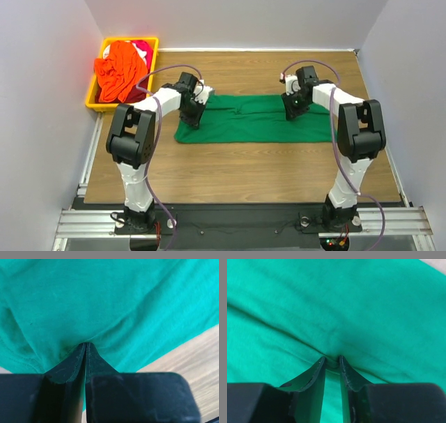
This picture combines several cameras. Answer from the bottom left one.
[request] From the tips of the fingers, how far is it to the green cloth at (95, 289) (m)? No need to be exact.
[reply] 0.05
